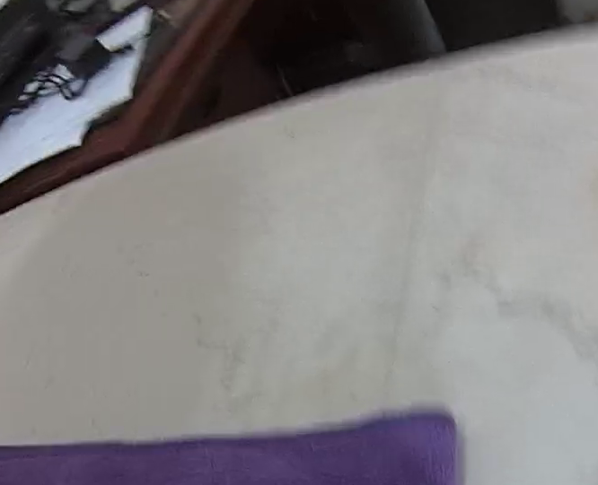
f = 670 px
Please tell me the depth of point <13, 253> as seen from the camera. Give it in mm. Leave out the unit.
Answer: 485
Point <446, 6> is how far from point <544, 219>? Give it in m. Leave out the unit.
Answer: 1.365
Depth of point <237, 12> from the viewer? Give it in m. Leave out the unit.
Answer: 0.804
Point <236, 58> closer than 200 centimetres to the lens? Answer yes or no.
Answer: Yes
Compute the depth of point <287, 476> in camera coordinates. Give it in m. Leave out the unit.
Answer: 0.215
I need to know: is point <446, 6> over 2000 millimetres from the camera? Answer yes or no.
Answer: No
